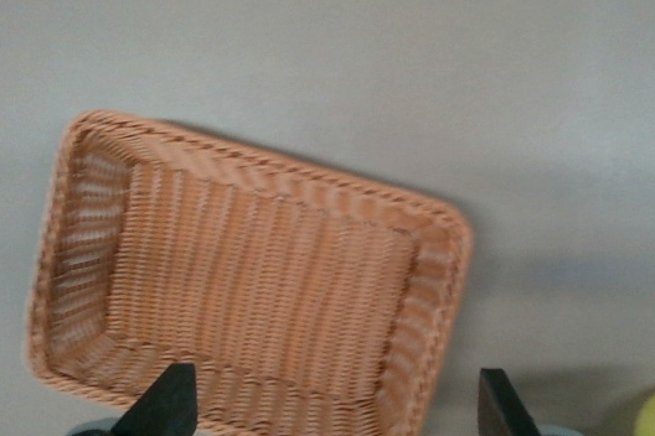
I'm about to grab the basket @ column 86, row 171. How wide is it?
Answer:
245 mm.
Could you tell me how long the basket @ column 86, row 171 is in the real world?
Answer:
344 mm.
